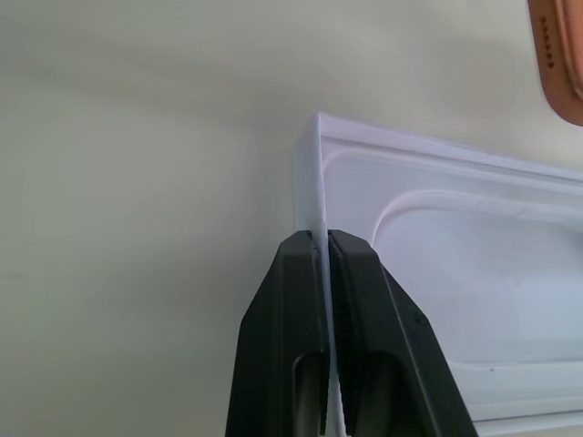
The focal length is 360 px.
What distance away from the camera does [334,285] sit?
7.6cm

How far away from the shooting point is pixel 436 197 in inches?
4.96

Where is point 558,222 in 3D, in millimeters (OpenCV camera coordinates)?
(112, 2, 146)

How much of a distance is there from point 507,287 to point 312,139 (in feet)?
0.284

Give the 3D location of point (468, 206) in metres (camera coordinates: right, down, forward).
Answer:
(0.067, -0.004, 0.131)

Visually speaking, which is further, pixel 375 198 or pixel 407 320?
pixel 375 198

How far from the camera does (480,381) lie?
0.104 meters

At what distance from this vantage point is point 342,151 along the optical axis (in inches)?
4.48

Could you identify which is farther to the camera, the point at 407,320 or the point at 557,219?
the point at 557,219

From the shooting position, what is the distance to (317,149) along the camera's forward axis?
0.097 m

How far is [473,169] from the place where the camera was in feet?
0.437

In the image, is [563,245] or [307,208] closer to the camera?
[307,208]

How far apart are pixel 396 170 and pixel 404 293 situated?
6.1 cm

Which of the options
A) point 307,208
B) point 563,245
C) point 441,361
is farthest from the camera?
point 563,245

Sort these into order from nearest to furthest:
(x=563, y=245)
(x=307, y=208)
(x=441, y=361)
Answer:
(x=441, y=361) < (x=307, y=208) < (x=563, y=245)

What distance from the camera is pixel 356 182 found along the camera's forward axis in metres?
0.114

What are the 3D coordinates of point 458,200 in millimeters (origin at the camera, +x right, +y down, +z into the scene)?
(62, -6, 130)

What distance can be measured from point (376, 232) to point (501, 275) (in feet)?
0.170

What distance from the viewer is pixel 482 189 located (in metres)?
0.134

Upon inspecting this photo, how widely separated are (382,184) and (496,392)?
0.232 ft

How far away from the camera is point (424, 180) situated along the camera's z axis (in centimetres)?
12.5
